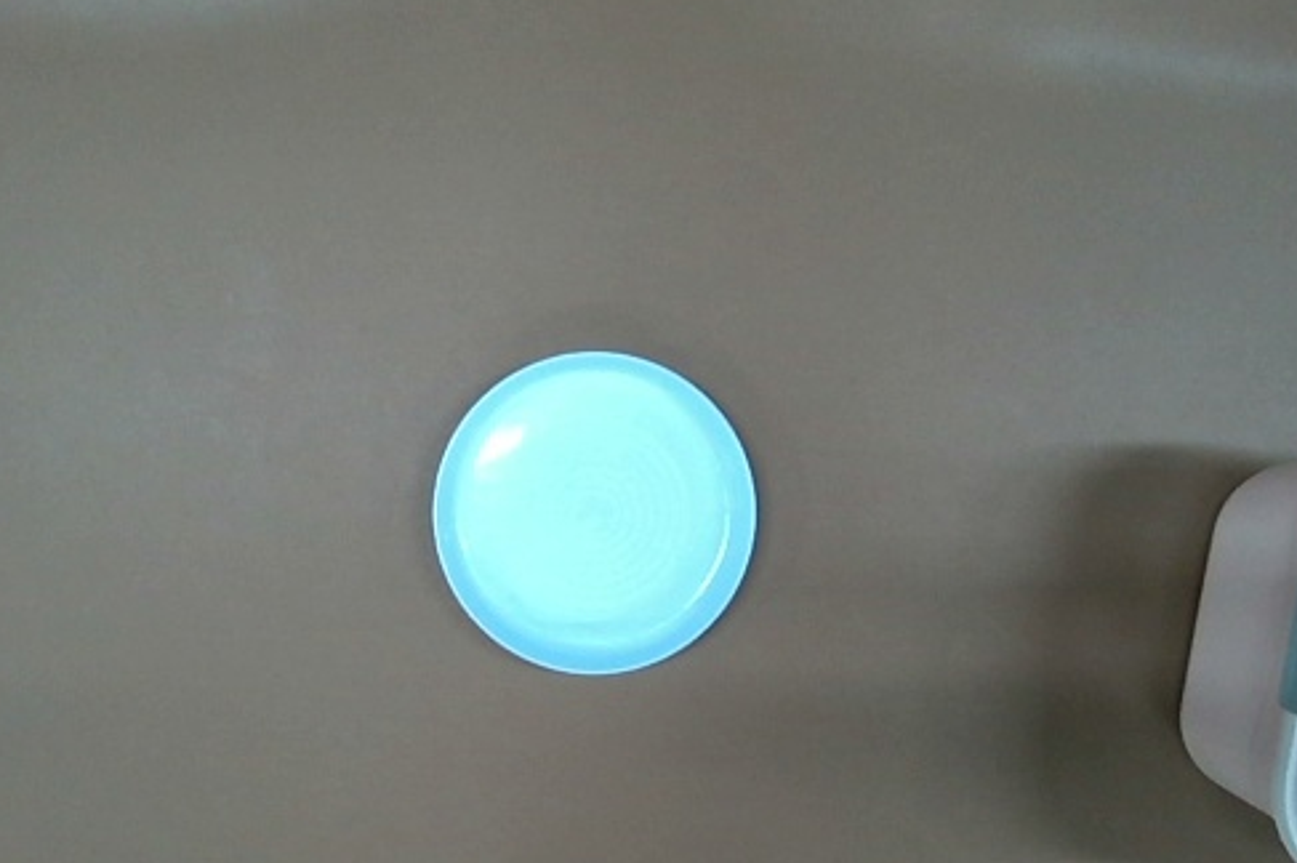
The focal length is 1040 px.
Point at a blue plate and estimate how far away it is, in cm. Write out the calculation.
Pixel: (592, 483)
Opposite edges: (435, 512), (755, 512)
Span in the image = 755 − 435 = 320 px
True span ≈ 18.5 cm
Distance from the camera = focal length × true span ÷ span in the image = 1040 × 18.5 ÷ 320 = 60.1 cm
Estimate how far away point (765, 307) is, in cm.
60.4
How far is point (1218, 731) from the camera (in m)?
0.565
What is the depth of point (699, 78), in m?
0.593
